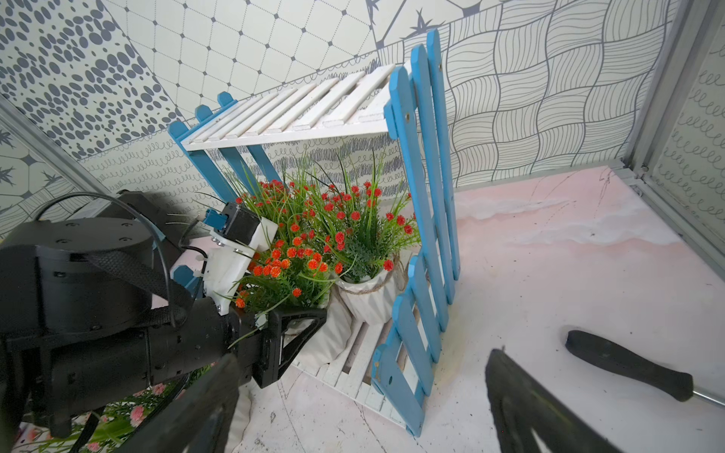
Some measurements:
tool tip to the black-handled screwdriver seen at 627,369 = 30.4 cm
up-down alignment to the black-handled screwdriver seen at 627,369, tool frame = down: 13.6 cm
